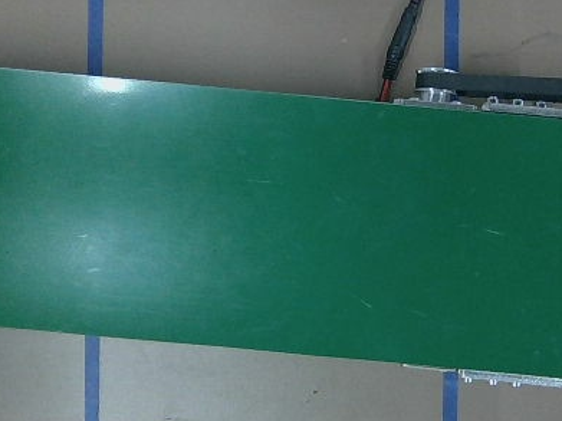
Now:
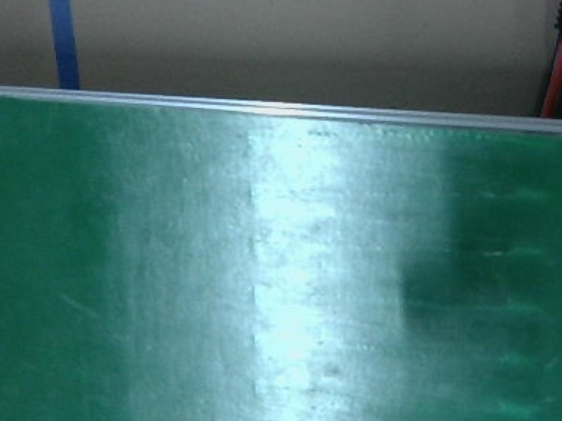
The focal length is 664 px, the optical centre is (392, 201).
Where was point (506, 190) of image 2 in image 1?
[364, 130]
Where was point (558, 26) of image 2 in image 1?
[383, 76]
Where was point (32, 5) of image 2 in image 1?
[74, 44]
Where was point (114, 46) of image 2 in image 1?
[129, 72]
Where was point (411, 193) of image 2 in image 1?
[322, 131]
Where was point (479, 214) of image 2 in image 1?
[352, 141]
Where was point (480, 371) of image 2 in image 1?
[351, 216]
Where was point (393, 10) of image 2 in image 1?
[300, 64]
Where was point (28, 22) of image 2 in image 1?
[69, 54]
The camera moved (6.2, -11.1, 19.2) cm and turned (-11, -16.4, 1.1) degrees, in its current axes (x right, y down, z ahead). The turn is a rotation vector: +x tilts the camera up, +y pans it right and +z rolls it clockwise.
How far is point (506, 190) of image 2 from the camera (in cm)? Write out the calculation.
Same point in image 1: (364, 130)
Lens distortion: small
Without the rotation = (364, 130) rotated by (11, 16.4, -1.1) degrees = (558, -10)
Shift in y = -10 − 190 = -200 px
Pixels from centre = -10 − 201 = -211 px
Depth = (focal length × move down − pixels from centre × move ahead) / shift = (664 × (-11.1) − (-211) × 19.2) / (-200) = (-7370.4 − (-4051.2)) / (-200) = -3319.2 / (-200) = 16.6 cm
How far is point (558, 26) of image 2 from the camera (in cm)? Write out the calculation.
Same point in image 1: (383, 76)
Lens distortion: small
Without the rotation = (383, 76) rotated by (11, 16.4, -1.1) degrees = (580, -73)
Shift in y = -73 − 26 = -99 px
Pixels from centre = -73 − 201 = -274 px
Depth = (focal length × move down − pixels from centre × move ahead) / shift = (664 × (-11.1) − (-274) × 19.2) / (-99) = (-7370.4 − (-5260.8)) / (-99) = -2109.6 / (-99) = 21.3 cm
